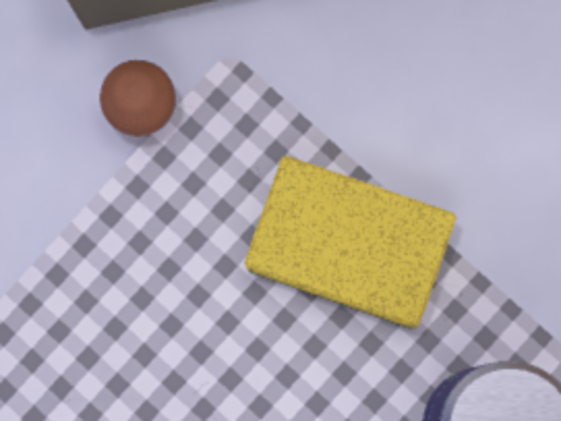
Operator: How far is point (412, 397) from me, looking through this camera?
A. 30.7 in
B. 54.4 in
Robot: A. 30.7 in
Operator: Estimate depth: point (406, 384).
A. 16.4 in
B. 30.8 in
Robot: B. 30.8 in
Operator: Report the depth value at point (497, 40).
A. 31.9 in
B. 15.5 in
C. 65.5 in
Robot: A. 31.9 in
